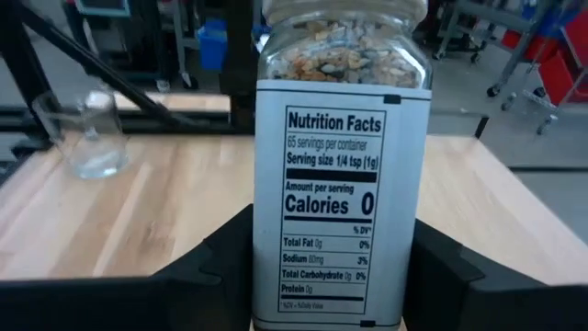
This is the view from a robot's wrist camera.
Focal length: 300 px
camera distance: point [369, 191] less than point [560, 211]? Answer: yep
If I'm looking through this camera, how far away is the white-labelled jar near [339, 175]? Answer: ~2.9 inches
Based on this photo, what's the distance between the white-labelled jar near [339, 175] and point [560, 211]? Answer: ~91.6 inches
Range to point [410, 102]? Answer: ~2.8 inches
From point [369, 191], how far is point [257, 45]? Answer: ~18.7 inches
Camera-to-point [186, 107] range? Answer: ~27.3 inches
